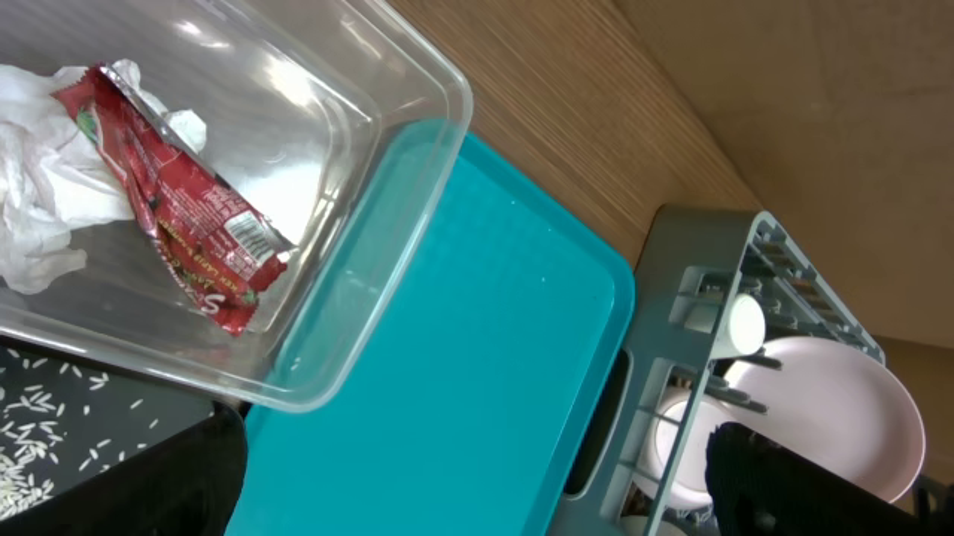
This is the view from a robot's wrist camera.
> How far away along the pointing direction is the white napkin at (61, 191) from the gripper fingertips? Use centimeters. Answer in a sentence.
The white napkin at (61, 191) lies ahead of the gripper tips, along the gripper axis, by 13.7 centimeters.
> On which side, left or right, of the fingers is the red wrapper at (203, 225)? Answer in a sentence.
With the gripper as reference, the red wrapper at (203, 225) sits to the left.
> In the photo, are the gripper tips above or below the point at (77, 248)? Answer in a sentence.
The gripper tips appear below the point at (77, 248) in the photo.
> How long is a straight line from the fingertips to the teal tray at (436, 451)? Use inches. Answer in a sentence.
Measured at the fingertips, my distance to the teal tray at (436, 451) is 12.4 inches.
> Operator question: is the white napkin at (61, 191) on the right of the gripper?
no
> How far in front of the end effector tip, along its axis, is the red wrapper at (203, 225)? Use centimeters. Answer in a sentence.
Along where the gripper points, the separation between its tips and the red wrapper at (203, 225) is 16.7 centimeters.
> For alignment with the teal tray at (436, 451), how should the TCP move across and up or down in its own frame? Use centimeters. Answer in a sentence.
The sideways and vertical offset from the gripper's axis to the teal tray at (436, 451) is 3.4 centimeters to the left and 22.9 centimeters down.
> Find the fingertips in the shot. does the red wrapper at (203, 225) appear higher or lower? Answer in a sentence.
In the shot, the red wrapper at (203, 225) appears higher than the fingertips.
